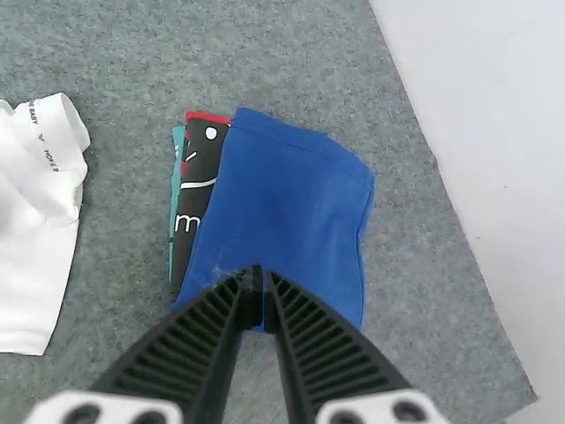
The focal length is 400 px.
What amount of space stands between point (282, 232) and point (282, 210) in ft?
0.06

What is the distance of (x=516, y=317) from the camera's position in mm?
446

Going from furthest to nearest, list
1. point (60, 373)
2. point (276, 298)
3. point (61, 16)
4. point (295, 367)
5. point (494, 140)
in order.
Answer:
point (494, 140) → point (61, 16) → point (60, 373) → point (276, 298) → point (295, 367)

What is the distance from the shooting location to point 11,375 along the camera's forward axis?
28.4 cm

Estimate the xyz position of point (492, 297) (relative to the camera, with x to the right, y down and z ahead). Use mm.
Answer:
(235, 99, 468)

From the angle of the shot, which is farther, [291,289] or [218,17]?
[218,17]

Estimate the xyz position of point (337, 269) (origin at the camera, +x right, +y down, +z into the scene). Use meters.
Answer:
(0.037, 0.045, 0.316)

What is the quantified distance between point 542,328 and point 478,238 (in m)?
0.11

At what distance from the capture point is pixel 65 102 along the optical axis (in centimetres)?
32.8

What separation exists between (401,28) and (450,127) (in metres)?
0.14

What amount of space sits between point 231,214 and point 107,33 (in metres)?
0.23

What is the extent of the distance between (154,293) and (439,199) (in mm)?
337

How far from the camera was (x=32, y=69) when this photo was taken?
349 mm

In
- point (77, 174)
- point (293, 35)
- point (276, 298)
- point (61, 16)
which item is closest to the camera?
point (276, 298)

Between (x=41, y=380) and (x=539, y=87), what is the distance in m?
0.48

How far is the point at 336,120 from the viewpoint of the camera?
18.10 inches

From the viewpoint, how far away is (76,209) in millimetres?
328

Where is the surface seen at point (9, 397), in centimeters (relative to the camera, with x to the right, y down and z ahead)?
(-20.0, 13.1, 28.0)

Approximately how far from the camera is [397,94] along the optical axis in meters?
0.51

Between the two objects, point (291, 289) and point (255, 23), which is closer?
point (291, 289)

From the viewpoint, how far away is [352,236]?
342mm

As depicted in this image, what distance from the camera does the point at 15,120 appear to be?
31.3 cm

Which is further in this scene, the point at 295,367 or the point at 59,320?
the point at 59,320
